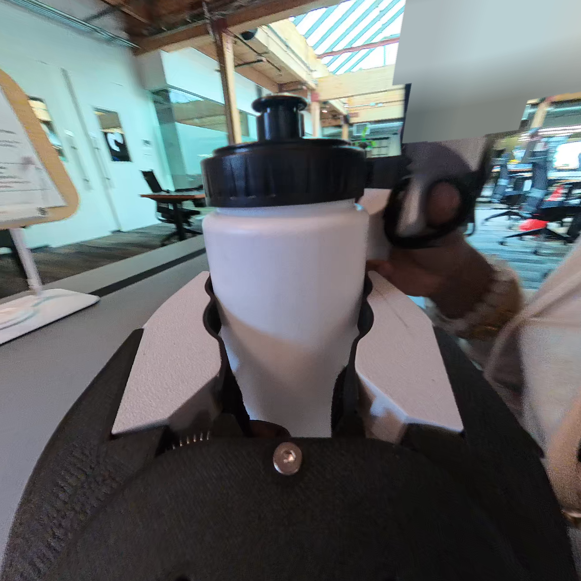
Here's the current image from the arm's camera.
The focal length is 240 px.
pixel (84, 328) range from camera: 371 mm
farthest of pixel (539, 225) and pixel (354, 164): pixel (539, 225)
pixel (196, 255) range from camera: 695 mm
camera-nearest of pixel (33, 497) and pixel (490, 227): pixel (33, 497)
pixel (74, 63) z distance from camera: 3658 mm
